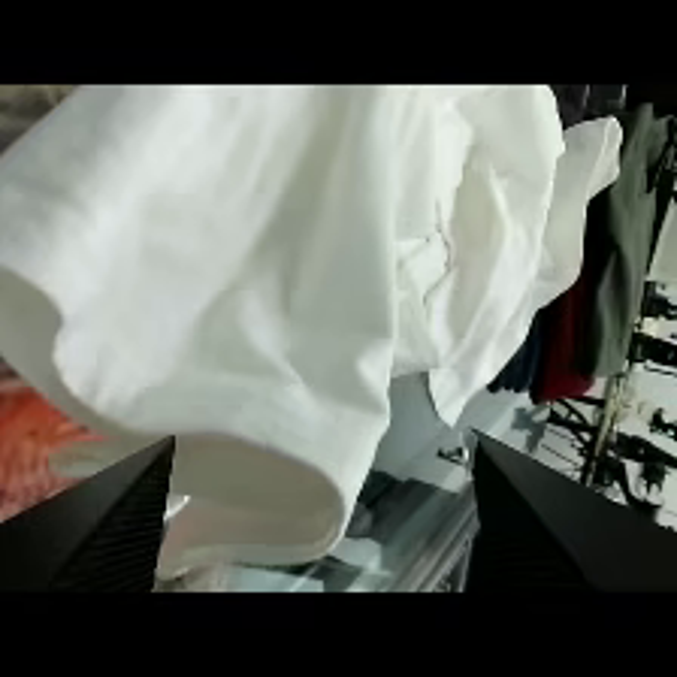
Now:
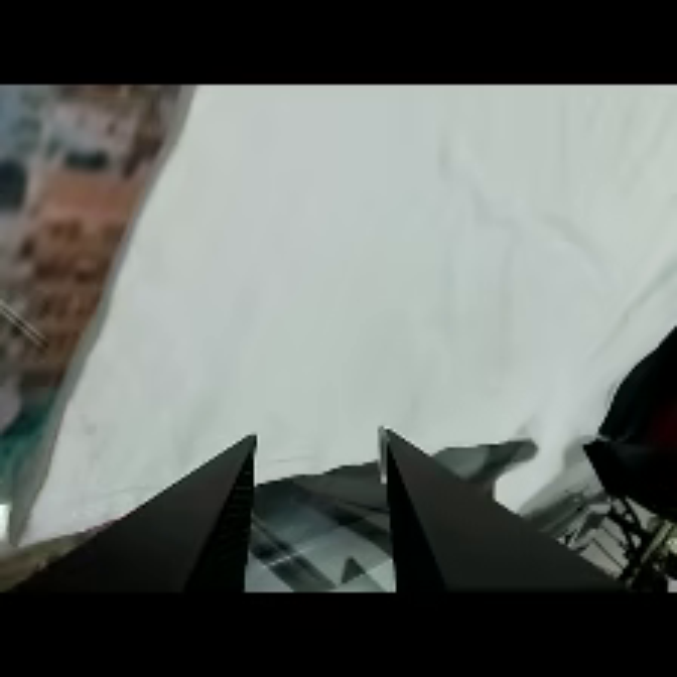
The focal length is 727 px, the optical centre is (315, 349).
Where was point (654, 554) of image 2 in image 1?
[605, 443]
